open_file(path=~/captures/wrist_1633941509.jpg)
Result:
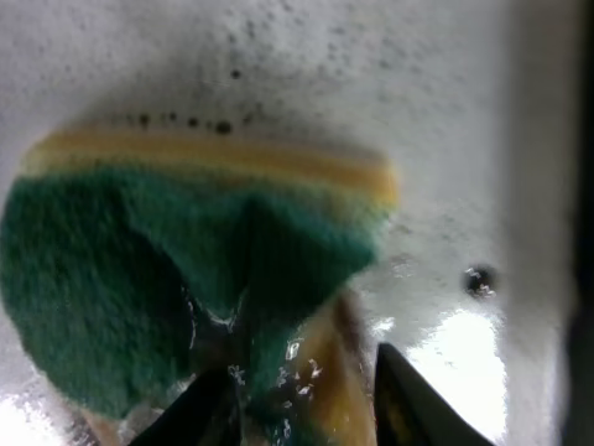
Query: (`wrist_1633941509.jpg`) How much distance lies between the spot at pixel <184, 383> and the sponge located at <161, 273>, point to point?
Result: 1.0 inches.
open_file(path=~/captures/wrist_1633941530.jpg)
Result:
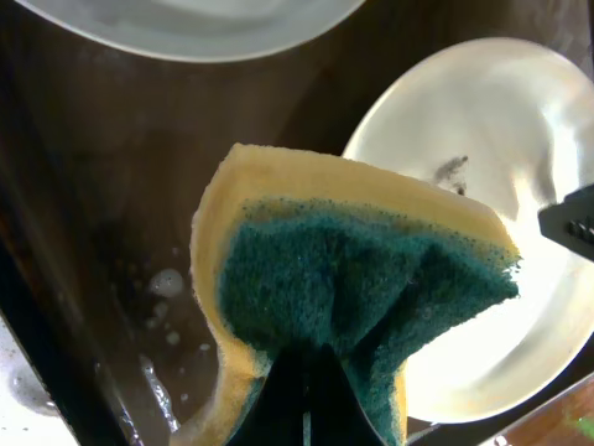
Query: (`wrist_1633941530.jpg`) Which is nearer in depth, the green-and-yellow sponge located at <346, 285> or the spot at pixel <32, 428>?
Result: The green-and-yellow sponge located at <346, 285>.
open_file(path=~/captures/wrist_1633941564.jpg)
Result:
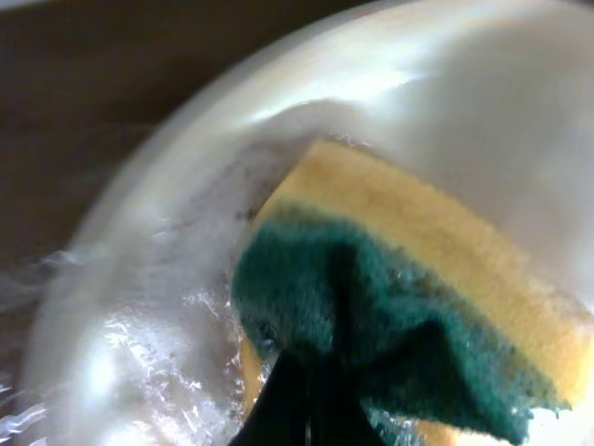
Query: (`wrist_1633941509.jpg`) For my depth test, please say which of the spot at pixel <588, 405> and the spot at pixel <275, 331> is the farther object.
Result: The spot at pixel <588, 405>.
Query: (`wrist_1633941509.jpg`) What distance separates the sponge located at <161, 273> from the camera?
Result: 3.2 inches.
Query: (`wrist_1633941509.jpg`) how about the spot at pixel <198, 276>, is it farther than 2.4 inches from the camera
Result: Yes.
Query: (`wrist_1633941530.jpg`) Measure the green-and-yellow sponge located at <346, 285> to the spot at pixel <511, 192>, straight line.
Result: 6.2 inches.
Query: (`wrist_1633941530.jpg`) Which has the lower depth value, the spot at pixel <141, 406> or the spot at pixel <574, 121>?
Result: The spot at pixel <141, 406>.
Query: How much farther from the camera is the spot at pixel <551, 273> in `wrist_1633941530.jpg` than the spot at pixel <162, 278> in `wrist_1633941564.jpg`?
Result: 5.2 inches.
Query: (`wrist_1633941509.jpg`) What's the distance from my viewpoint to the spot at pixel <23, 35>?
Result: 3.3 inches.
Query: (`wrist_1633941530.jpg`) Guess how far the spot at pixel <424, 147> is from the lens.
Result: 7.6 inches.
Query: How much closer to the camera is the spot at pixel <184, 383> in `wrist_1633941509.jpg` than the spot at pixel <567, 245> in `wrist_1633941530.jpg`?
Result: 4.3 inches.
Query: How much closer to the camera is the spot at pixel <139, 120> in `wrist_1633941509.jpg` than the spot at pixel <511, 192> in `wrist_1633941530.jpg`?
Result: 4.9 inches.
